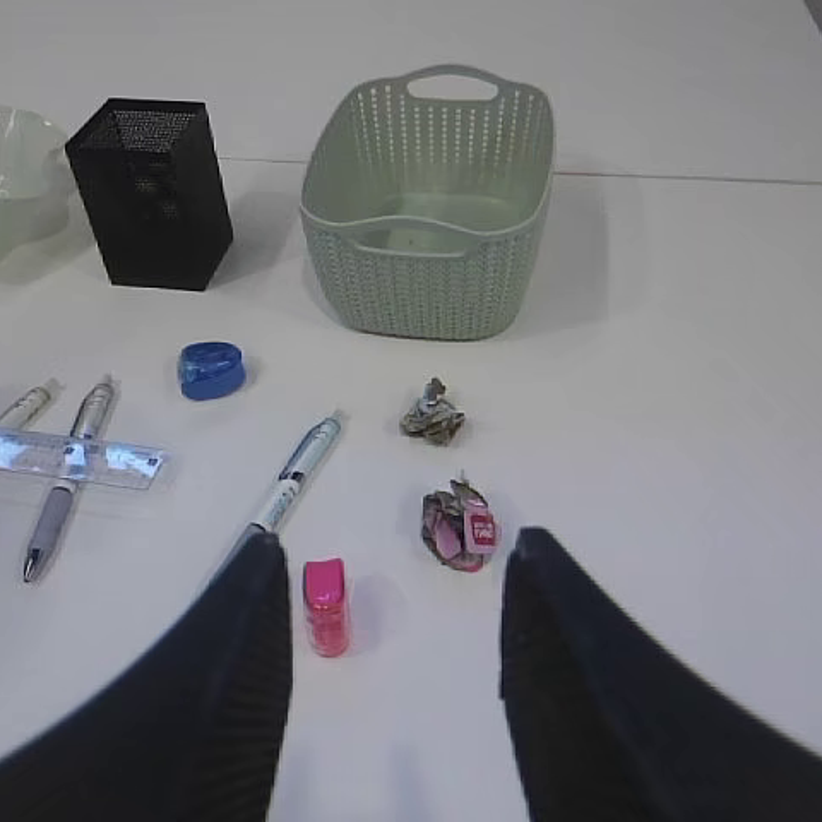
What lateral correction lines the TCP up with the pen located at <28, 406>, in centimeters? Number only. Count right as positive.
-21.3
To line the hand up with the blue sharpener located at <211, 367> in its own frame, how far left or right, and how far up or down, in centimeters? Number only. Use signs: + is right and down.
(-10.2, 13.2)
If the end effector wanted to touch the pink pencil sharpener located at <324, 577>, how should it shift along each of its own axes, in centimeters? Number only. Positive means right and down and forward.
(-2.6, 16.4, 20.8)
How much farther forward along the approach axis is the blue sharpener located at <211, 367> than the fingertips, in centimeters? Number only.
37.0
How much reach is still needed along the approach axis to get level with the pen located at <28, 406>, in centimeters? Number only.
36.5
